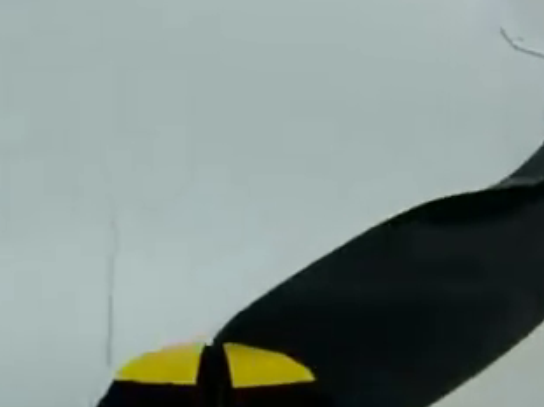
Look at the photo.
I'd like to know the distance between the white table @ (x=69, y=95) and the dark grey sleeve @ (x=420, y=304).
My estimate is 25.1 cm.

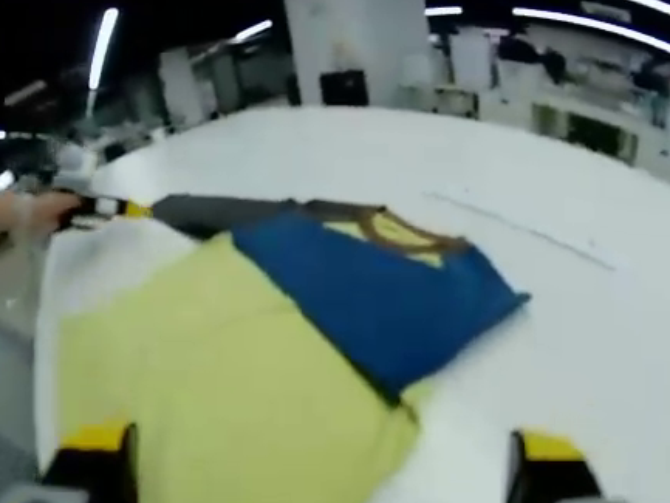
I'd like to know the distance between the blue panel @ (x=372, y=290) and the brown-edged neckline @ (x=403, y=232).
My estimate is 11.1 cm.

